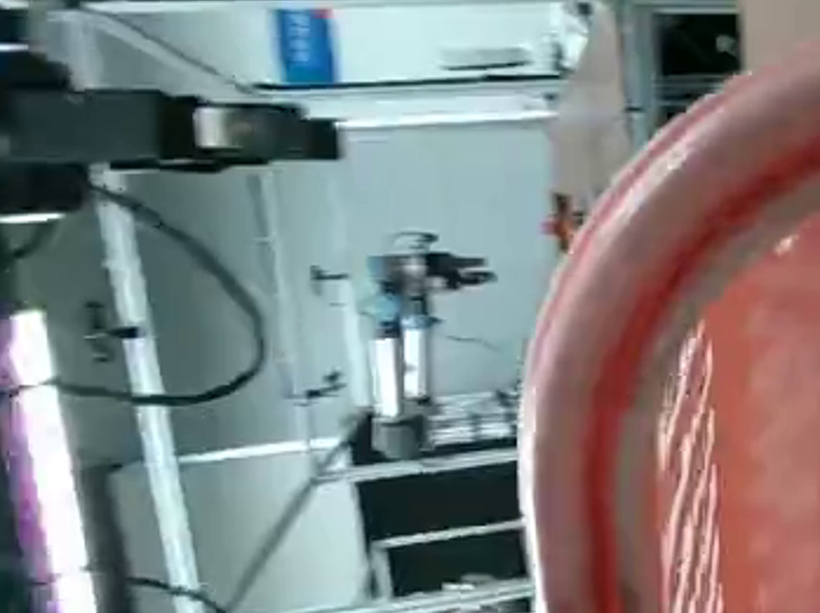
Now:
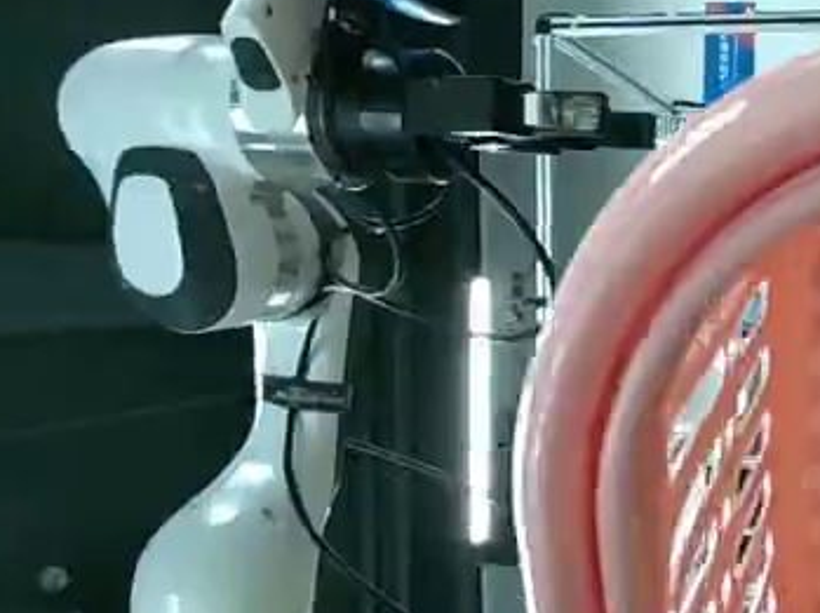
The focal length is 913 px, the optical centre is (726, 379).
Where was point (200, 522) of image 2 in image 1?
out of view
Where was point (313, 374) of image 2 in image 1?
out of view
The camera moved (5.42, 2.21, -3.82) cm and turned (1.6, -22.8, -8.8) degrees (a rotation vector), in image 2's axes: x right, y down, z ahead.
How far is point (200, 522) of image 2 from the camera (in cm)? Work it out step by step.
Match in image 1: out of view, so can't triangulate
Estimated depth ≈ 60.4 cm
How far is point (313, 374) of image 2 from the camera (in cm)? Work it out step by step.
Match in image 1: out of view, so can't triangulate
Estimated depth ≈ 61.8 cm
